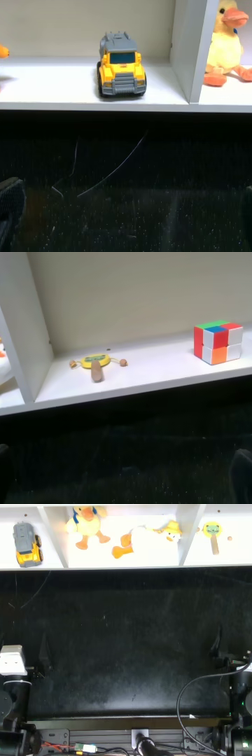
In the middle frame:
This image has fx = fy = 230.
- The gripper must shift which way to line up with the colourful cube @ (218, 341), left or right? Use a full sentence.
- Horizontally, the colourful cube @ (218, 341) is offset from the gripper to the right.
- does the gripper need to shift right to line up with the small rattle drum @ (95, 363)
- No.
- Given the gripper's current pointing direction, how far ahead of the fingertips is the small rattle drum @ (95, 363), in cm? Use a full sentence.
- The fingertips would draw level with the small rattle drum @ (95, 363) after a forward move of 26.2 centimeters.
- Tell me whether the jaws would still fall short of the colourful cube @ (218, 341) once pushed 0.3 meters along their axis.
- No.
